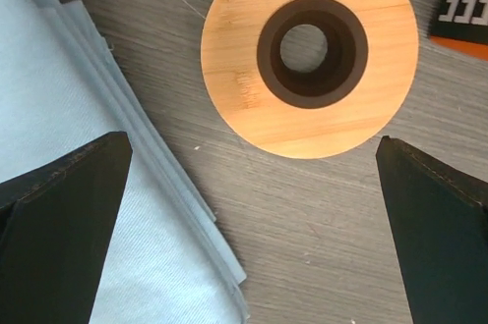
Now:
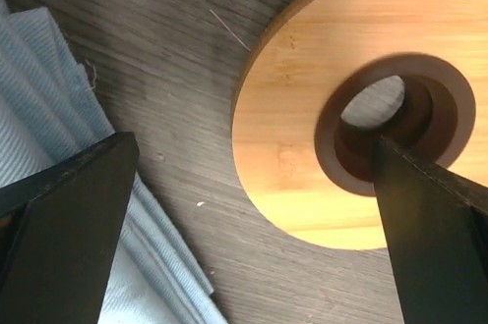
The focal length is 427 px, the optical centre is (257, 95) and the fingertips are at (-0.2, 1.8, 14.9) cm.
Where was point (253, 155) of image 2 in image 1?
[219, 83]
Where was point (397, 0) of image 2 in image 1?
out of view
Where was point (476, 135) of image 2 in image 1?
[372, 51]
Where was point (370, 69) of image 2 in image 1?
[283, 10]
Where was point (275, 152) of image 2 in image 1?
[234, 79]
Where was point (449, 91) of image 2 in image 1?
[342, 21]
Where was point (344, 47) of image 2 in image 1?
out of view
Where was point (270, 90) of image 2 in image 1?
[220, 33]
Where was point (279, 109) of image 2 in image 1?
[229, 46]
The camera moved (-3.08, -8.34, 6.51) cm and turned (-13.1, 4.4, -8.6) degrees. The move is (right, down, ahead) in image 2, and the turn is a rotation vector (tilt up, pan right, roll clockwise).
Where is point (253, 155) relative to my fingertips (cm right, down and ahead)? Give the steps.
Same point in image 1: (219, 83)
Lens distortion: small
With the camera's turn undone = (219, 83) rotated by (13.1, -4.4, 8.6) degrees = (194, -26)
Disparity in y = -26 − 155 = -181 px
Pixels from centre = -26 − 95 = -121 px
Depth = (focal length × move down − pixels from centre × move ahead) / disparity = (427 × (-8.34) − (-121) × 6.51) / (-181) = (-3561.18 − (-787.71)) / (-181) = -2773.47 / (-181) = 15.3 cm
Right of the camera = (x − centre x) × depth / focal length = (253 − 257) × 15.3 / 427 = -0.1 cm
Down from the camera = (y − centre y) × depth / focal length = (155 − 95) × 15.3 / 427 = 2.1 cm
Offset = (right, down, depth) − fingertips = (-0.1, 2.1, 15.3) − (-0.2, 1.8, 14.9) = (0.1, 0.3, 0.4) cm
Is that point where the fingertips would close? yes
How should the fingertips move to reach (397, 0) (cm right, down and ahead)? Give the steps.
Same point in image 1: out of view, so can't triangulate
Estimated depth ≈ 13.3 cm
Right of the camera = (x − centre x) × depth / focal length = (397 − 257) × 13.3 / 427 = 4.4 cm
Down from the camera = (y − centre y) × depth / focal length = (0 − 95) × 13.3 / 427 = -3.0 cm
Offset = (right, down, depth) − fingertips = (4.4, -3.0, 13.3) − (-0.2, 1.8, 14.9) = (4.6, -4.8, -1.6) cm
Is that point where the fingertips would close? no
